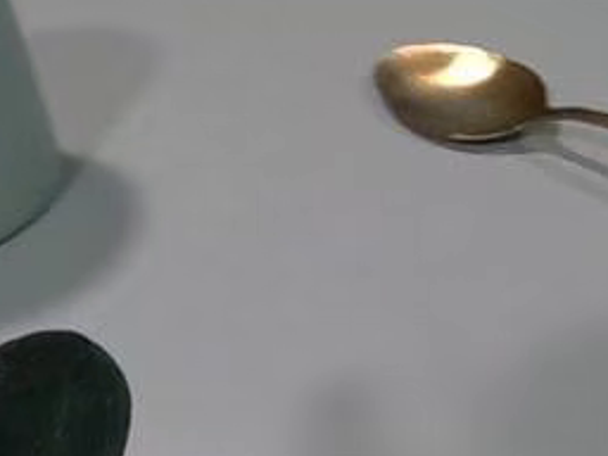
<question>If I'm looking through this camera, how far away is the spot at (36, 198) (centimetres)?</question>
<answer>29.6 cm or so.</answer>
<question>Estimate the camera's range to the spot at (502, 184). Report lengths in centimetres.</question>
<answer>Roughly 28.2 cm from the viewpoint.</answer>
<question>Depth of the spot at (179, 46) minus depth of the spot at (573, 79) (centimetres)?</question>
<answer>5.6 cm farther.</answer>
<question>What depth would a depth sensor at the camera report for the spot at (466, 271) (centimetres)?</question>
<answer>25.5 cm, roughly.</answer>
